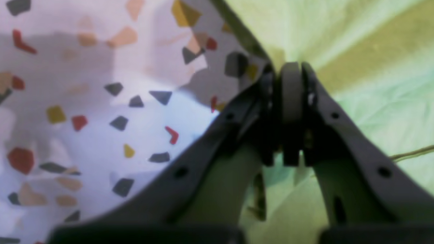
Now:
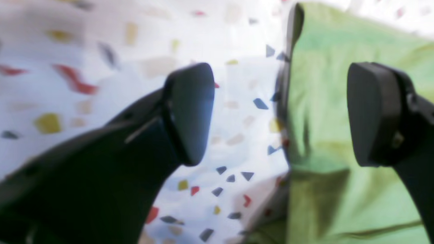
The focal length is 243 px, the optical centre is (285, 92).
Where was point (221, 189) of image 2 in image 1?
[124, 120]
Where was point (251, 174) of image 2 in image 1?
[168, 95]
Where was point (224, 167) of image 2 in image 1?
[118, 84]
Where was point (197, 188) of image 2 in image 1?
[82, 118]
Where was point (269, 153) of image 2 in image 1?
[187, 60]
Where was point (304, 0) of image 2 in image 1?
out of view
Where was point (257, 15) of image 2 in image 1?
out of view
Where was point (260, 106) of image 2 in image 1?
out of view
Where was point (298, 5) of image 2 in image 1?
out of view
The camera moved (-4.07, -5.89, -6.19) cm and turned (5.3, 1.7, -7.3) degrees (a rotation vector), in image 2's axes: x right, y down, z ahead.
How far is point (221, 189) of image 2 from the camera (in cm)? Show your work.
Same point in image 1: (124, 120)
Lens distortion: small
Without the rotation = (124, 120) rotated by (-5.3, -1.7, 7.3) degrees = (108, 122)
Parallax in x = 108 - 221 = -113 px
Pixels from centre = 108 - 285 = -177 px
Depth = (focal length * move right - pixels from centre * move ahead) / parallax = (243 * (-4.07) - (-177) * (-6.19)) / (-113) = (-989.01 - 1095.63) / (-113) = -2084.64 / (-113) = 18.4 cm
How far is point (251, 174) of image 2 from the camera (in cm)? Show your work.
Same point in image 1: (168, 95)
Lens distortion: small
Without the rotation = (168, 95) rotated by (-5.3, -1.7, 7.3) degrees = (158, 102)
Parallax in x = 158 - 251 = -93 px
Pixels from centre = 158 - 285 = -127 px
Depth = (focal length * move right - pixels from centre * move ahead) / parallax = (243 * (-4.07) - (-127) * (-6.19)) / (-93) = (-989.01 - 786.13) / (-93) = -1775.14 / (-93) = 19.1 cm
